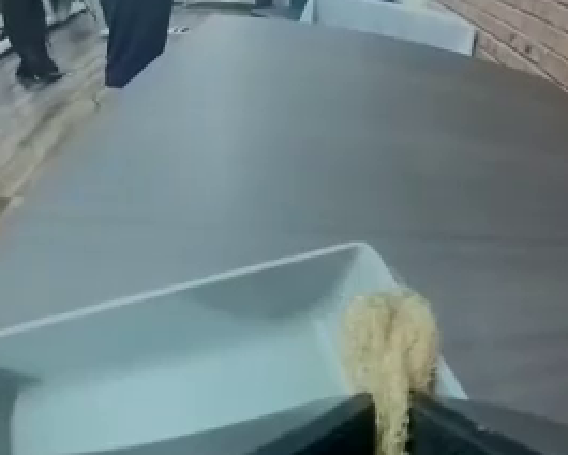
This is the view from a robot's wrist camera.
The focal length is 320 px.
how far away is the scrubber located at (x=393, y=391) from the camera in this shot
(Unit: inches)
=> 4
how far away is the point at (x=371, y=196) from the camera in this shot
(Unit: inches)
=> 9
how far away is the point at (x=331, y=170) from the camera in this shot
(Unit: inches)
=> 10
